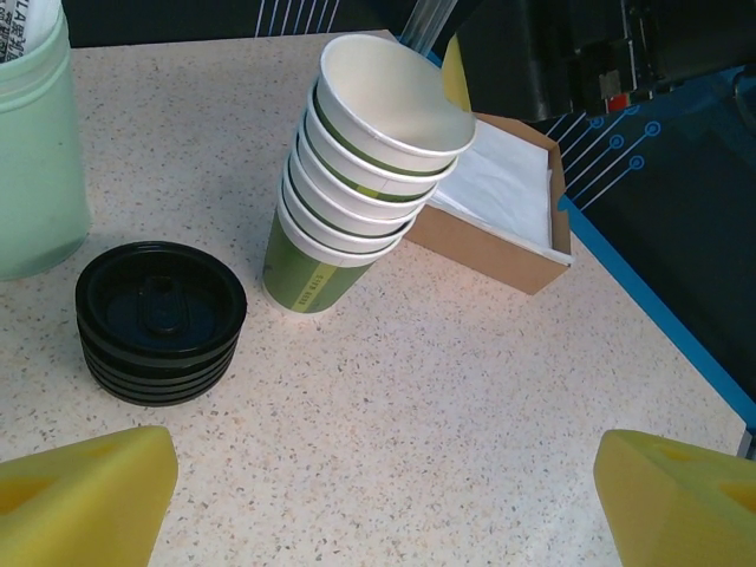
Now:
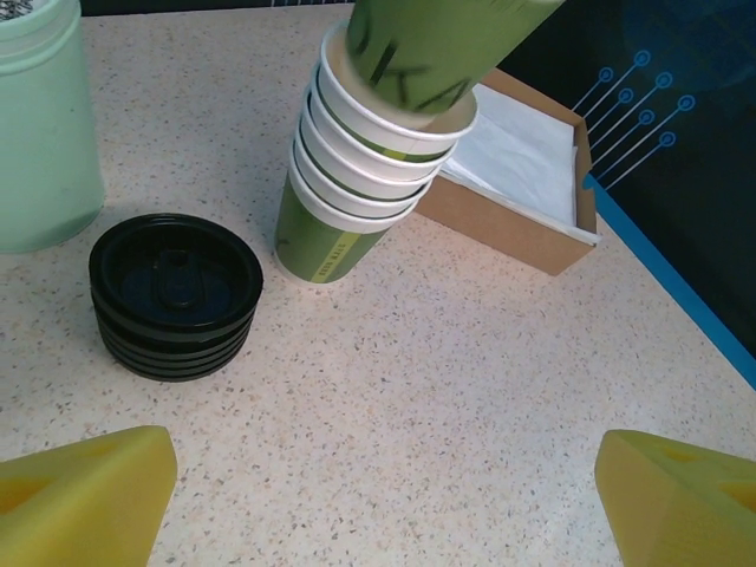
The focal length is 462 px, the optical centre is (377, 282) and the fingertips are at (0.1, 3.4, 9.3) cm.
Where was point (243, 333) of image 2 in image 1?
[228, 357]
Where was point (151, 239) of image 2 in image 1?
[137, 266]
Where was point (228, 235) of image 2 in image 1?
[212, 261]
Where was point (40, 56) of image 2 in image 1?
[32, 94]
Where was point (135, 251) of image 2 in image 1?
[121, 278]
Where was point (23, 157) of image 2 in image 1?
[11, 189]
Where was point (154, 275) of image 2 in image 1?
[139, 302]
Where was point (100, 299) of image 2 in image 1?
[86, 326]
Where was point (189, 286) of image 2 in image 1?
[174, 312]
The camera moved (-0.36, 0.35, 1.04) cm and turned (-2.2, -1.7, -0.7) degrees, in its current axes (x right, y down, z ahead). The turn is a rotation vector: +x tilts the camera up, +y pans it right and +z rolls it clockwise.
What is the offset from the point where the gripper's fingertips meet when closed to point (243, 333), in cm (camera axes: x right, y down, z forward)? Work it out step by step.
Match in image 1: (228, 357)
Lens distortion: small
With the camera's turn undone = (228, 357) rotated by (2.2, 1.7, 0.7) degrees = (243, 337)
Parallax in y = 337 - 333 = 4 px, too small to triangulate
Depth by eye ≈ 27.4 cm
Right of the camera = (x - centre x) · depth / focal length = (243 - 377) · 27.4 / 462 = -7.9 cm
Down from the camera = (y - centre y) · depth / focal length = (333 - 282) · 27.4 / 462 = 3.0 cm
Offset = (right, down, depth) - fingertips = (-7.9, 3.0, 27.4) - (0.1, 3.4, 9.3) = (-8.0, -0.4, 18.1) cm
Would the fingertips close on that exact spot? no
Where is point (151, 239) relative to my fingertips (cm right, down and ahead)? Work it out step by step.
Match in image 1: (137, 266)
Lens distortion: small
With the camera's turn undone = (137, 266) rotated by (2.2, 1.7, 0.7) degrees = (154, 246)
Parallax in y = 246 - 239 = 7 px, too small to triangulate
Depth by eye ≈ 26.9 cm
Right of the camera ≈ -13.3 cm
Down from the camera ≈ -2.6 cm
Offset = (right, down, depth) - fingertips = (-13.3, -2.6, 26.9) - (0.1, 3.4, 9.3) = (-13.4, -6.0, 17.6) cm
Would the fingertips close on that exact spot? no
